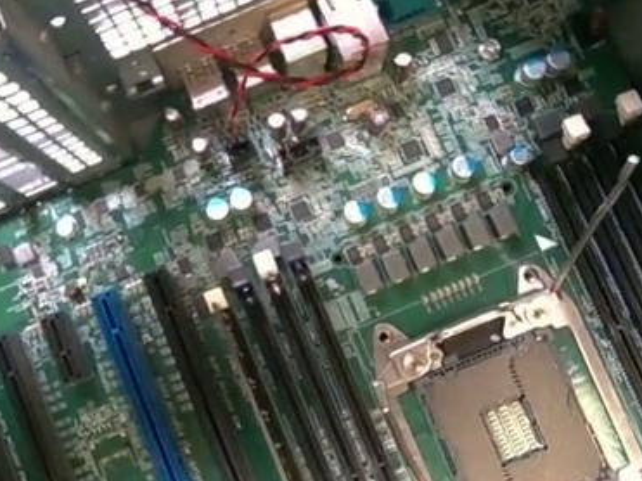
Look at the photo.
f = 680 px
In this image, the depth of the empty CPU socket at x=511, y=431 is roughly 24 centimeters.
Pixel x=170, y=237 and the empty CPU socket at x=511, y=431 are 14 centimeters apart.
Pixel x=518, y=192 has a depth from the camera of 26 centimeters.
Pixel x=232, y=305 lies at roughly 25 centimeters from the camera.
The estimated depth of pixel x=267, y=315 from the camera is 25 centimeters.
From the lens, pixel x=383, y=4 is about 26 centimeters away.
